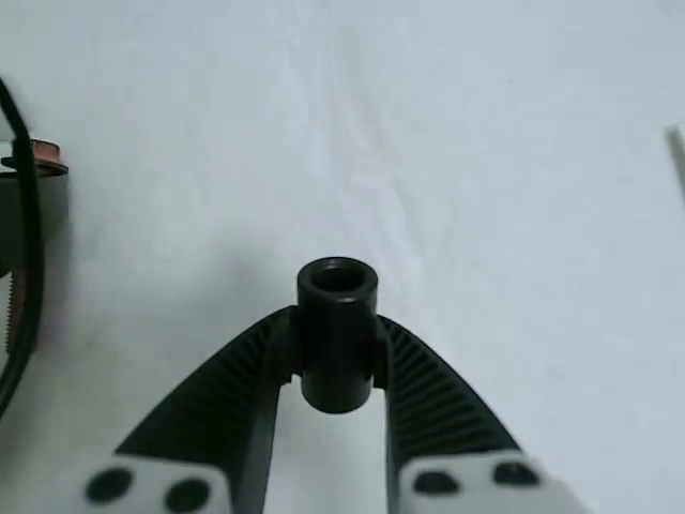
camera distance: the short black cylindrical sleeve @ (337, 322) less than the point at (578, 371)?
yep

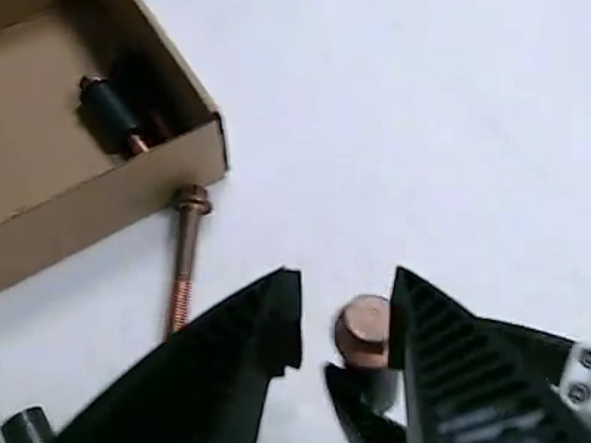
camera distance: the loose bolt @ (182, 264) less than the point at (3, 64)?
yep

